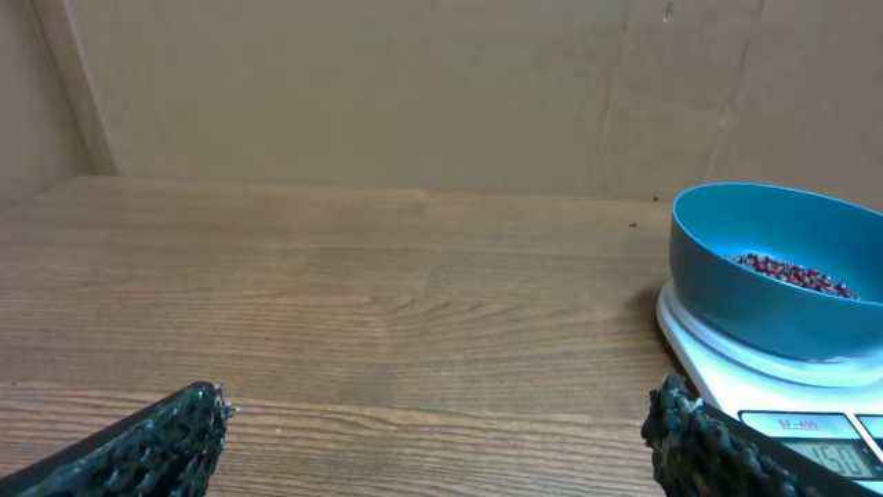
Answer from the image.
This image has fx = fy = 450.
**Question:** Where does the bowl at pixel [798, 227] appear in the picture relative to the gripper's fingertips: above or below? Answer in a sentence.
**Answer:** The bowl at pixel [798, 227] appears above the gripper's fingertips in the picture.

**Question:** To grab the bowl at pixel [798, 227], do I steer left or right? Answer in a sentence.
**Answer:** The bowl is positioned to the gripper's right.

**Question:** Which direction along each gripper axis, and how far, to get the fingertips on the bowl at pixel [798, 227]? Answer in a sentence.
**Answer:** The TCP reaches the bowl at pixel [798, 227] after a tool-frame translation of 29.5cm to the right, 7.3cm down and 27.0cm forward.

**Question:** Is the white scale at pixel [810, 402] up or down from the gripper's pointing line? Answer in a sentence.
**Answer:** To aim directly at the white scale at pixel [810, 402], the end effector must shift, in its own frame, down.

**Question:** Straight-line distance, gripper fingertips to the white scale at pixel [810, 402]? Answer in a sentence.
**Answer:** The distance from the fingertips to the white scale is 30.3cm.

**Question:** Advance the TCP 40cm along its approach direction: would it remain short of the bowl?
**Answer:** no

